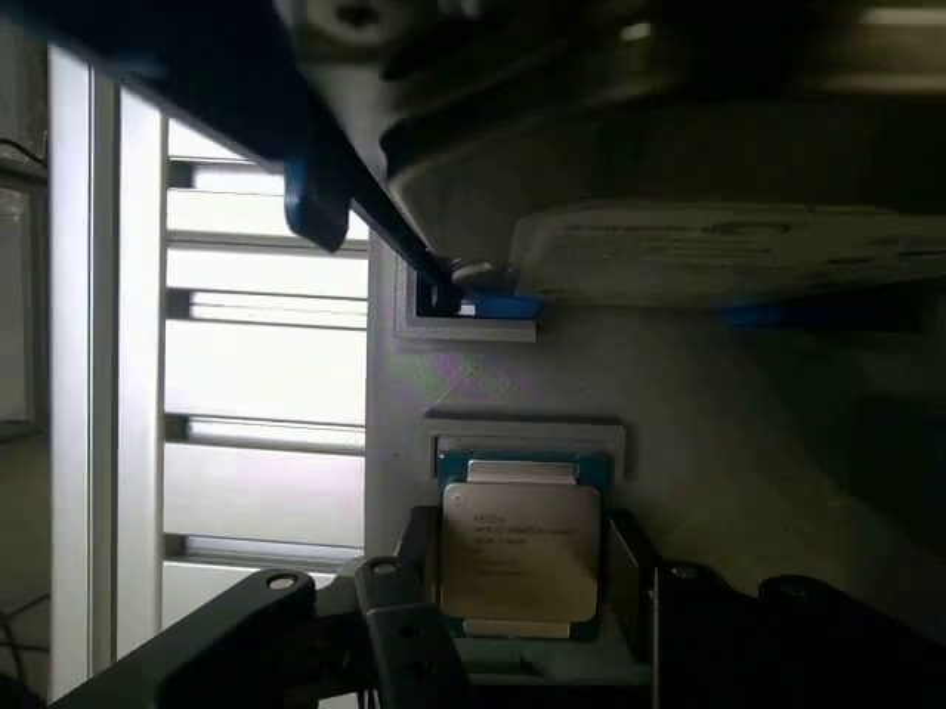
estimated width of the slats:
2.9 cm
true length of the slats:
6.4 cm
